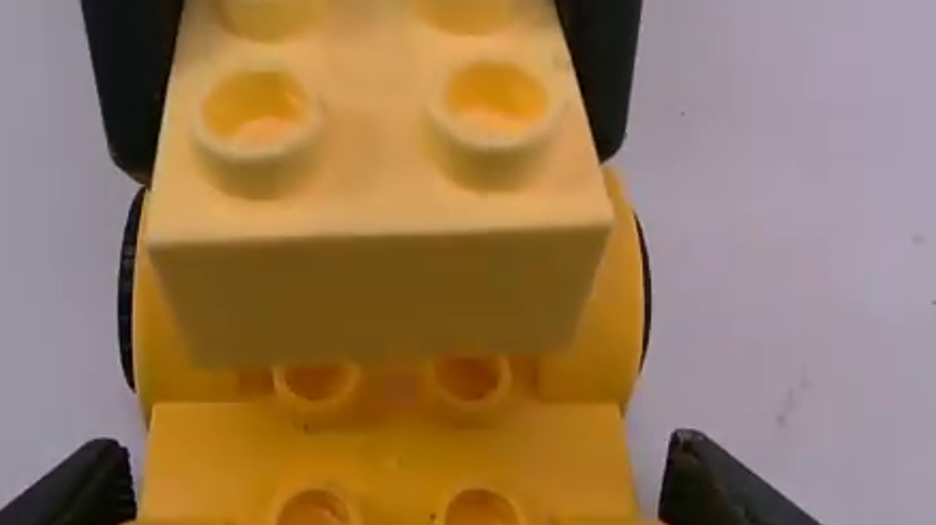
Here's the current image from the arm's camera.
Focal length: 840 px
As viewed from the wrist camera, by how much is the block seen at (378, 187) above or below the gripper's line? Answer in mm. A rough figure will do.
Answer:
up by 46
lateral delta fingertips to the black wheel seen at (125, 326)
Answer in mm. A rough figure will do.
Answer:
left by 31
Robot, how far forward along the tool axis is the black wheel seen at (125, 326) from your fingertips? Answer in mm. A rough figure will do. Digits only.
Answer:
8
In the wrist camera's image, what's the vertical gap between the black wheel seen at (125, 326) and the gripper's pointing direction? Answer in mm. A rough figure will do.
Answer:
up by 16
